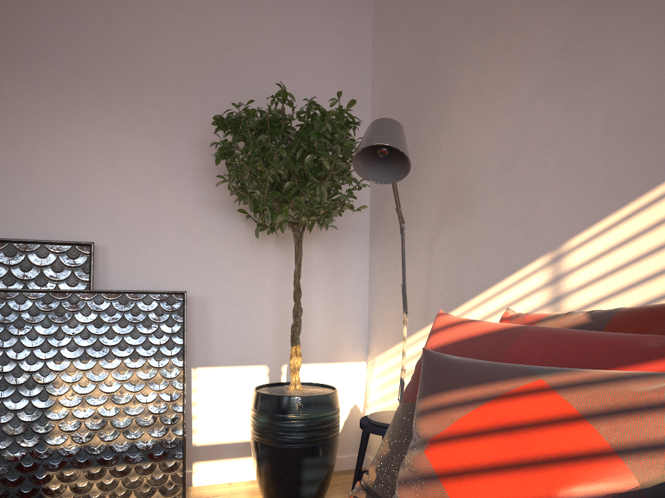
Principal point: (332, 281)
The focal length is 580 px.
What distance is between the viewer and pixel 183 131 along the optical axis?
118 inches

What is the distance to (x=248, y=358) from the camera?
311cm

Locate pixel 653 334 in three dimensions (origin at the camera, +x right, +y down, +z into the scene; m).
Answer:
(0.75, 0.13, 1.35)

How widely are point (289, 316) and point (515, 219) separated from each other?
144 centimetres

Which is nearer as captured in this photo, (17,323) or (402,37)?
(17,323)

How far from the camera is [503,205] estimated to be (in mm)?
2251

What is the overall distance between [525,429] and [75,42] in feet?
9.14

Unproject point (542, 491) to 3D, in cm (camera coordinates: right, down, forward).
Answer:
(34, 34, 93)

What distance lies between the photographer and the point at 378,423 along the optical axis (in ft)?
7.65

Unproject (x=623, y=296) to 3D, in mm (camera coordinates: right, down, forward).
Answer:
(874, 48, 1725)

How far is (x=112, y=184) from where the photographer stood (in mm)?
2865

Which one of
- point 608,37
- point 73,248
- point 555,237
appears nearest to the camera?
point 608,37

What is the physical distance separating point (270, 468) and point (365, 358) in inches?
37.7

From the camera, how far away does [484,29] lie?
2394mm

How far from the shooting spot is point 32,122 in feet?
8.97

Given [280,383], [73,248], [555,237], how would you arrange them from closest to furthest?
[555,237] < [73,248] < [280,383]

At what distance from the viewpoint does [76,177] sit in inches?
110

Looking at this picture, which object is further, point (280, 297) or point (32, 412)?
point (280, 297)

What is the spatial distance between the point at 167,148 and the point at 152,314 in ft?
2.84

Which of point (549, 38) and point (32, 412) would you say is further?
point (32, 412)

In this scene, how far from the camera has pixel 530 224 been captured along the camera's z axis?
83.0 inches

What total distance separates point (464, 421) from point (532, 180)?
1266 millimetres

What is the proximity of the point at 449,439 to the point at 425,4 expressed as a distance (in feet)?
7.96
